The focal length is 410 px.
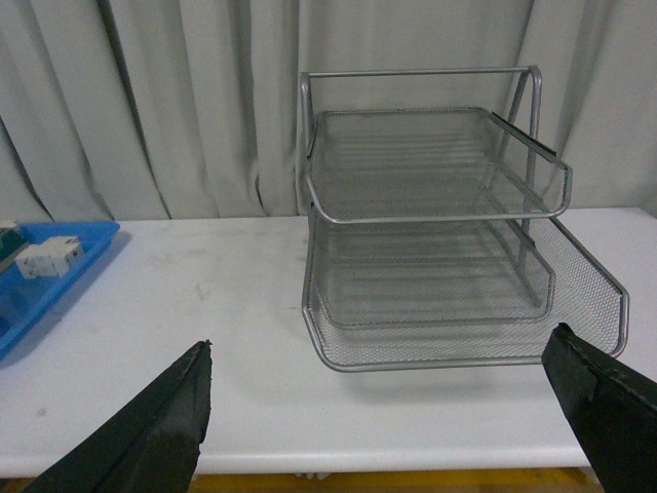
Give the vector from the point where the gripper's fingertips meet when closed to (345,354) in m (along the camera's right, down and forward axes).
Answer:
(0.005, 0.057, 0.214)

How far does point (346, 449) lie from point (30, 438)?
0.965 feet

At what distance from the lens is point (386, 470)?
0.357 m

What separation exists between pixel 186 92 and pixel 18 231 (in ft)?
1.160

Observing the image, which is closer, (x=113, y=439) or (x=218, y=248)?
(x=113, y=439)

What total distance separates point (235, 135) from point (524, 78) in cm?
41.2

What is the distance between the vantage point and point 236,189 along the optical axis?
0.691 meters

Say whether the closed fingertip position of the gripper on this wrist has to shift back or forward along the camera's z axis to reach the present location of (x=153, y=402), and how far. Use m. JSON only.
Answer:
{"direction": "back", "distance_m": 0.024}

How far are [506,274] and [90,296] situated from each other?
57.8 centimetres

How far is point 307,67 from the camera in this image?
57.9 cm

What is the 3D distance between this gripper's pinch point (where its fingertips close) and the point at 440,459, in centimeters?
31.0

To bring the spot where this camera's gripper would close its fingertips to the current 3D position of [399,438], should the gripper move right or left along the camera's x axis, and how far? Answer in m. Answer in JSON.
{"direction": "right", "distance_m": 0.056}

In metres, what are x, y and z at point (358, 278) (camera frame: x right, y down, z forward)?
(0.041, 0.038, 0.574)

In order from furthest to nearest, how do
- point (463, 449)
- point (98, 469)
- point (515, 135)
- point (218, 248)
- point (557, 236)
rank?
point (218, 248) → point (515, 135) → point (557, 236) → point (463, 449) → point (98, 469)

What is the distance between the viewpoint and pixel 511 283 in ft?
1.818

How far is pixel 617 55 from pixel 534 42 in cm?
12.1

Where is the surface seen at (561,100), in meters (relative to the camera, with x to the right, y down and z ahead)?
(0.360, -0.235, 0.630)

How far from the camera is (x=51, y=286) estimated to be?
572 millimetres

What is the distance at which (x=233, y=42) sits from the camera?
0.564 m

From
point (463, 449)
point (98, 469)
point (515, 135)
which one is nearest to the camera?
point (98, 469)

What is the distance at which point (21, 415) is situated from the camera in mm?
400

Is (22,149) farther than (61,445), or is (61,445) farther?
(22,149)

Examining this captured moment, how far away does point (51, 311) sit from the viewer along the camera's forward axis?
1.748ft

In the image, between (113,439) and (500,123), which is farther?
(500,123)

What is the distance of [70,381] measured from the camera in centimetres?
43.4

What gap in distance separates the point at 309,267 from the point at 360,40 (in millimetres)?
391

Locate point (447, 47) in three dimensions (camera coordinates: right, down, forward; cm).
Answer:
(17.3, -29.9, 59.6)
